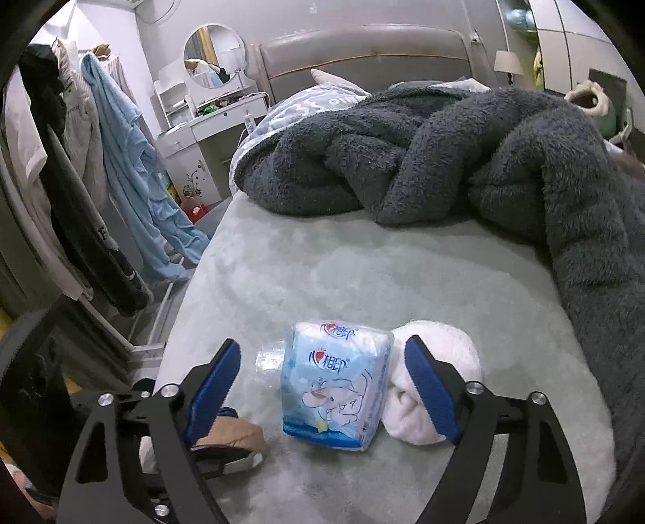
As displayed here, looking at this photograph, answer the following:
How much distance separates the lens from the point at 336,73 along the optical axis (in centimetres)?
116.4

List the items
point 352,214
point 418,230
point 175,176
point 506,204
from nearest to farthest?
point 506,204, point 418,230, point 352,214, point 175,176

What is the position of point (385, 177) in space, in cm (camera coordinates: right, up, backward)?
(7.3, 10.9, -26.4)

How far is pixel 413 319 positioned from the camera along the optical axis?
181 mm

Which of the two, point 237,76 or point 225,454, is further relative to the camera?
point 237,76

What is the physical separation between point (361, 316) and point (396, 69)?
1.716m

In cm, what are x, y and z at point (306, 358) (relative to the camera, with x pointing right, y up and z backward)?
(-0.8, -4.6, -12.6)

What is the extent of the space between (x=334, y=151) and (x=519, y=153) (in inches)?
7.74

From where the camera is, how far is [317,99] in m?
0.760

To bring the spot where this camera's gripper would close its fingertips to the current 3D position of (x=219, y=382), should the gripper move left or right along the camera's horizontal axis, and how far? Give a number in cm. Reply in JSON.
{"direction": "left", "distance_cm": 4.2}

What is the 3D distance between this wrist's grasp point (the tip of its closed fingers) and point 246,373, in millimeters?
90

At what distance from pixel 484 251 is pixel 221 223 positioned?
0.424m

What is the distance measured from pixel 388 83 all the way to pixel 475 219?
1.521 m

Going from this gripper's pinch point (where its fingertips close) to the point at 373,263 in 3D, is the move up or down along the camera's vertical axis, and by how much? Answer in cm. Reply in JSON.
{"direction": "up", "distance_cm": 4.4}

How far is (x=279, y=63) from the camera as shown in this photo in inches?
43.86

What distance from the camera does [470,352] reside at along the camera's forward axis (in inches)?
4.54

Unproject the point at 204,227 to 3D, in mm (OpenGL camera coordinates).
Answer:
(-677, 256, -1298)

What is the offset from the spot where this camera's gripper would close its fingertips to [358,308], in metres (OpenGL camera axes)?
(0.029, 0.006, -0.073)

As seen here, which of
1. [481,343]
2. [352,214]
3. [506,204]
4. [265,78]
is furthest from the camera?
[265,78]

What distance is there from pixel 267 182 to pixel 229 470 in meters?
0.337

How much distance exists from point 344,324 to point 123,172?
109.8 cm

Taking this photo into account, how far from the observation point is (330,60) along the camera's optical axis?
111.7cm

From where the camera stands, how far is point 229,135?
1.442 m

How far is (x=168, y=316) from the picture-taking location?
93.5 centimetres

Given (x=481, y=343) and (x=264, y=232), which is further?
(x=264, y=232)

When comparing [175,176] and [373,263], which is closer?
[373,263]

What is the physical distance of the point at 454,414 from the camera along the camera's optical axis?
0.060 metres
